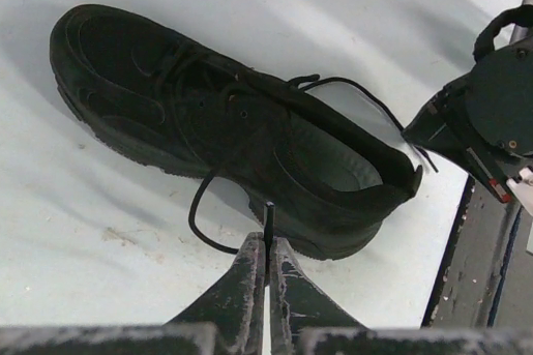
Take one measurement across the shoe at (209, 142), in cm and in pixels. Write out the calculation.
Real span: about 25.1 cm
Edges: (62, 97), (402, 201)
Span in pixels = sqrt((402 - 62)^2 + (201 - 97)^2) = 356 px
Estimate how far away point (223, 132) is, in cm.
28.6
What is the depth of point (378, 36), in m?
0.462
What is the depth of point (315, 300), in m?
0.090
